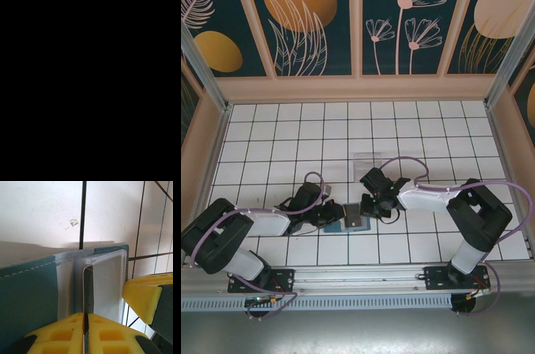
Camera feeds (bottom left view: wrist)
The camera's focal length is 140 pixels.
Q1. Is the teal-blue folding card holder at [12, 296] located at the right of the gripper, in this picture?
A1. Nope

